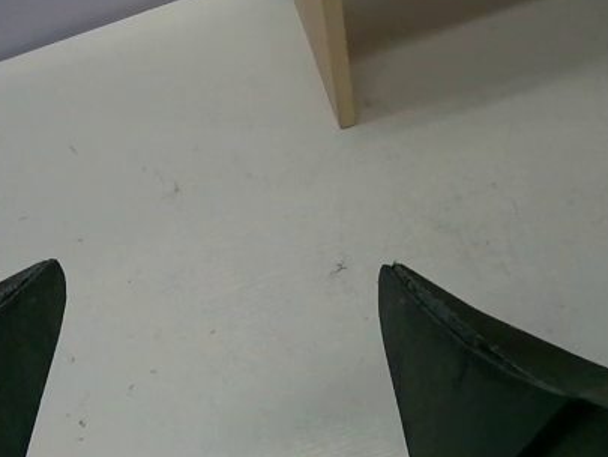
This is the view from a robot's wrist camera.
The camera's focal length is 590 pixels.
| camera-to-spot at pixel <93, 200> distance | 530 millimetres |
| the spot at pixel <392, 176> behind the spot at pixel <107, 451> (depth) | 91 millimetres |
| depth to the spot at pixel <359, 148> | 515 millimetres |
